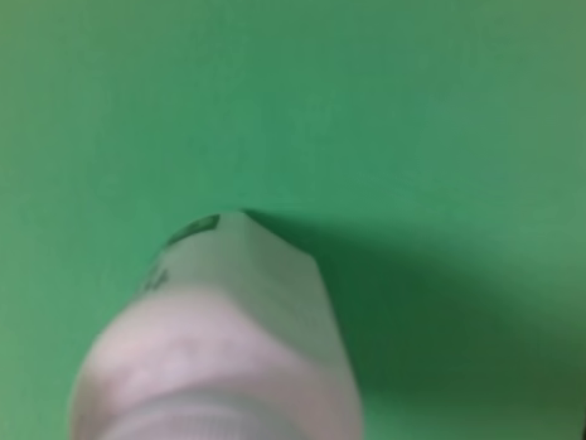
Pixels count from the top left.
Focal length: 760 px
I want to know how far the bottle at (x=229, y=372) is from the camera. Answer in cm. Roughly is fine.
12 centimetres

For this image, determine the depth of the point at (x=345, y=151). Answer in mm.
235 millimetres

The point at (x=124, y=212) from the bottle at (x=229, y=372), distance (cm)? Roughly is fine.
13 centimetres

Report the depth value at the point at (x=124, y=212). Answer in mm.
237 millimetres

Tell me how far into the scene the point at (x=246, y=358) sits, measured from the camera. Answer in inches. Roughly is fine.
5 inches

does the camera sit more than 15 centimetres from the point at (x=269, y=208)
yes

